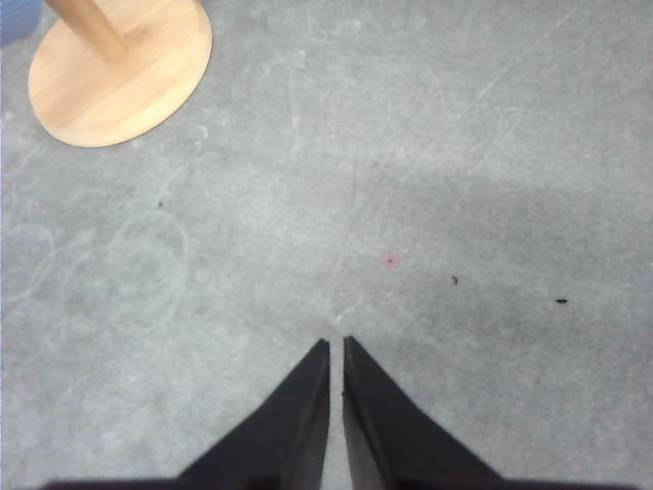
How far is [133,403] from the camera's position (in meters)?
0.263

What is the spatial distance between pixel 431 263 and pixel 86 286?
21.7cm

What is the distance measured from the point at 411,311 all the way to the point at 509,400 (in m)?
0.063

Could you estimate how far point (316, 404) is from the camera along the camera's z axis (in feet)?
0.297

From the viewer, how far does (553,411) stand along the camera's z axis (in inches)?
8.65

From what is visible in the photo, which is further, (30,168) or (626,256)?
(30,168)

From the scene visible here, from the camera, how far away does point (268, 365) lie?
255 mm

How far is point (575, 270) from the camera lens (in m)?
0.241

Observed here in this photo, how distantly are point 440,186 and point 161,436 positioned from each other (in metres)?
0.210

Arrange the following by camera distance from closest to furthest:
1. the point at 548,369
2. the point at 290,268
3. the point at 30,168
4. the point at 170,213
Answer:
the point at 548,369, the point at 290,268, the point at 170,213, the point at 30,168

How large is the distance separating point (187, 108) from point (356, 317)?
19.8 centimetres

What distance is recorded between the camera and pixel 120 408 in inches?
10.36

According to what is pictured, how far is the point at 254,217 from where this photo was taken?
0.290 metres

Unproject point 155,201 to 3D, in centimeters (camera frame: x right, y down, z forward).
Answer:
(-12.0, -2.8, 31.0)

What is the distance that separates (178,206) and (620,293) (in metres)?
0.261

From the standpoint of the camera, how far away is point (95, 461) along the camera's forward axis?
255mm

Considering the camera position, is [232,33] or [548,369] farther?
[232,33]

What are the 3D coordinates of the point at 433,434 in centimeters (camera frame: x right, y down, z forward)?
(1.6, 3.2, 7.8)

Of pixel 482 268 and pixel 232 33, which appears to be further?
pixel 232 33

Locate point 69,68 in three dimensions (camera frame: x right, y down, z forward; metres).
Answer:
(-0.201, -0.132, 0.351)

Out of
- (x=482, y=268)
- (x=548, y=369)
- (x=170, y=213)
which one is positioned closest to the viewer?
(x=548, y=369)

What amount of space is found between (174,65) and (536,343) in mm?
299

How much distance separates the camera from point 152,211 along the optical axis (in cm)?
30.7
